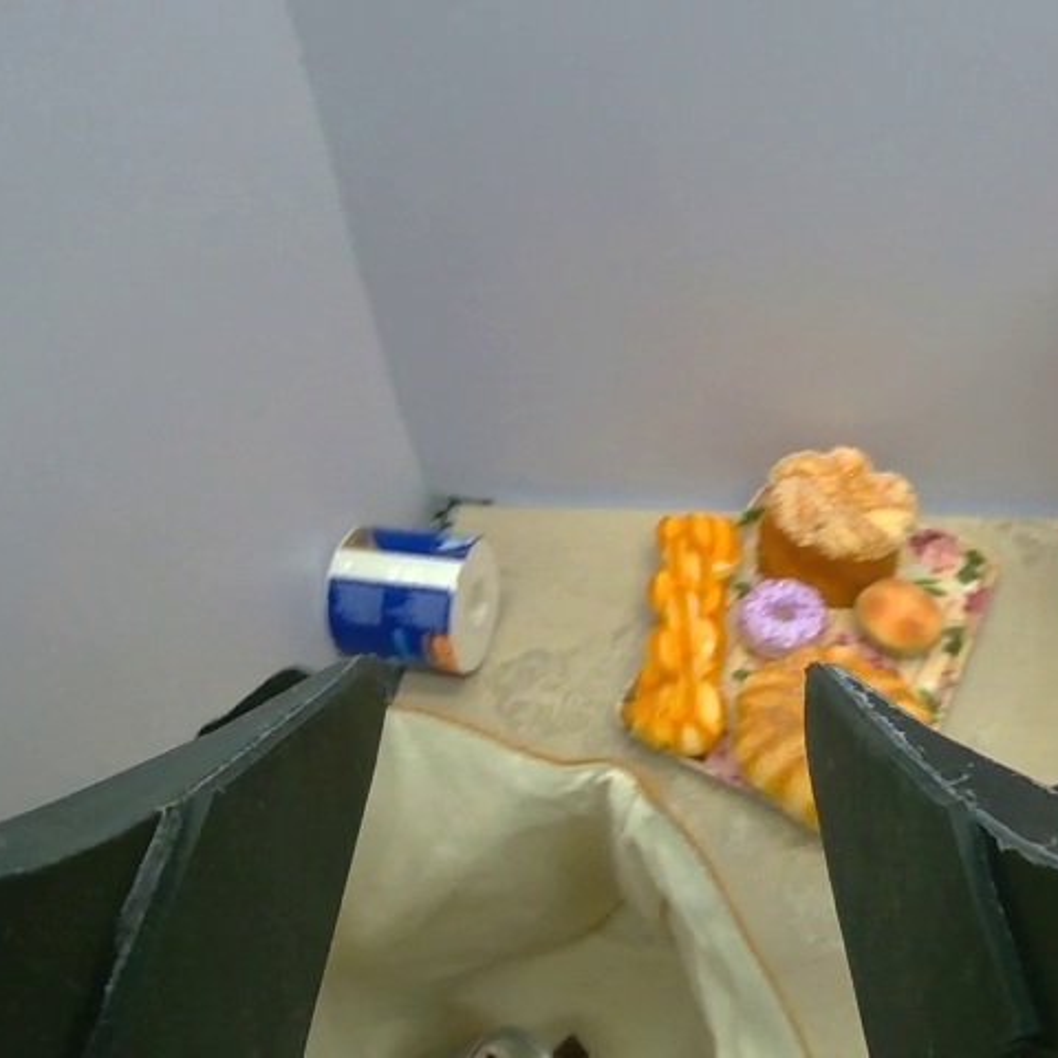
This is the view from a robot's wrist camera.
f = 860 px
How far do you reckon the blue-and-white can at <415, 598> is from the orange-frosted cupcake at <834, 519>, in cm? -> Approx. 31.7 cm.
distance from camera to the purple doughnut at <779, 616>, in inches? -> Approx. 26.1 in.
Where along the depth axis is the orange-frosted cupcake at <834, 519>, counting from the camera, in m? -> Approx. 0.656 m.
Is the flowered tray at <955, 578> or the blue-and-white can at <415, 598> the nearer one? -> The blue-and-white can.
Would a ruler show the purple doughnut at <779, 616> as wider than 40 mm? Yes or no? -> Yes.
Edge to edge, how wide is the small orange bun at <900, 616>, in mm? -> Approx. 65 mm.
